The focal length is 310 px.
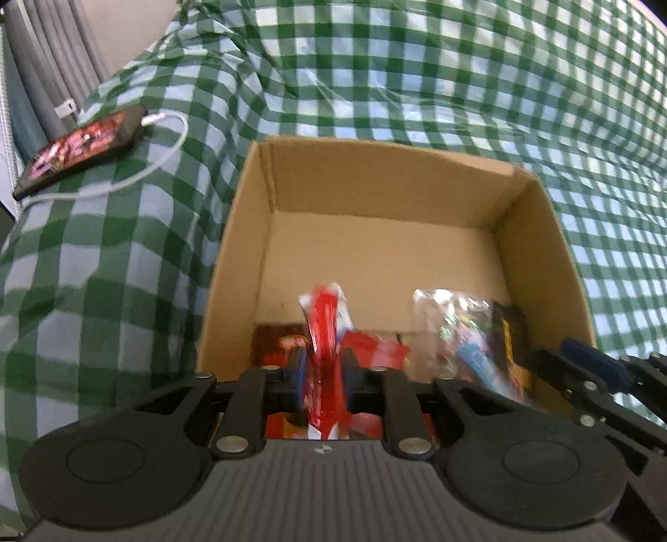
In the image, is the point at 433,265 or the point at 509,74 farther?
the point at 509,74

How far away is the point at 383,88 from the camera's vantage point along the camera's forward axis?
0.45 metres

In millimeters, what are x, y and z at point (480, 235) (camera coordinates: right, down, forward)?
(182, -50, 330)

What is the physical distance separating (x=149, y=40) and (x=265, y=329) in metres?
0.77

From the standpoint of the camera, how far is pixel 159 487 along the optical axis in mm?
41

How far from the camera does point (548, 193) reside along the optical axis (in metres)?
0.40

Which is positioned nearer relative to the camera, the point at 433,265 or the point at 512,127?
the point at 433,265

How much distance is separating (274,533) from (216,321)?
16.0 cm

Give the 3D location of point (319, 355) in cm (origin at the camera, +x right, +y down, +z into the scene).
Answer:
(-0.3, 3.8, 15.0)

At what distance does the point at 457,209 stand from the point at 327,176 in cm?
14.5

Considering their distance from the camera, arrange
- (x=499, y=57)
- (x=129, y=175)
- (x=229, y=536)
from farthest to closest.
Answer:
(x=499, y=57), (x=129, y=175), (x=229, y=536)

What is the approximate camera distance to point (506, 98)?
1.397 feet

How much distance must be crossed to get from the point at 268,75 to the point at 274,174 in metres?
0.27

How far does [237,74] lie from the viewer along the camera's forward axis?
358 mm

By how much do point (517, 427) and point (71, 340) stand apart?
0.22 metres

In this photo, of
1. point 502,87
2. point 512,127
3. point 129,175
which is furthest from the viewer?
point 512,127

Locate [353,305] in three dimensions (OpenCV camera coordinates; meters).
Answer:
(0.027, 0.026, 0.289)

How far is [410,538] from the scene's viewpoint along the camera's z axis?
34 mm

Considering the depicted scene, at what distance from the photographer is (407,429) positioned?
2.53 inches

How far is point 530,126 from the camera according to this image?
0.46m

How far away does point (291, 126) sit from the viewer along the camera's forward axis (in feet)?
1.47

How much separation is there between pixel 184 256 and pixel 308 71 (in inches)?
14.92
